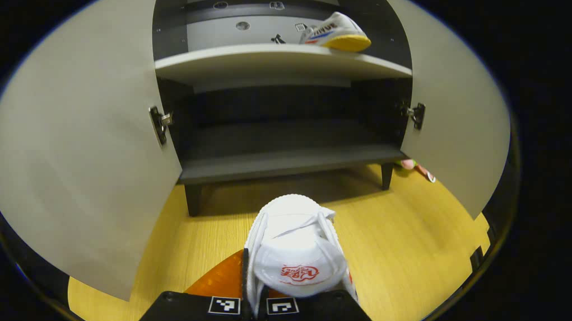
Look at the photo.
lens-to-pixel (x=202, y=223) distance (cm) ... 29.9
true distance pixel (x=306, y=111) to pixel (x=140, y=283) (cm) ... 62.4
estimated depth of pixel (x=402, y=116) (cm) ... 31.1
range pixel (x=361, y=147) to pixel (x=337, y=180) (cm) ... 12.6
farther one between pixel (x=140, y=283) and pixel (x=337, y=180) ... pixel (x=337, y=180)
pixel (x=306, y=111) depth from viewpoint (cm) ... 52.0
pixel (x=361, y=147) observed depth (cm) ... 33.2
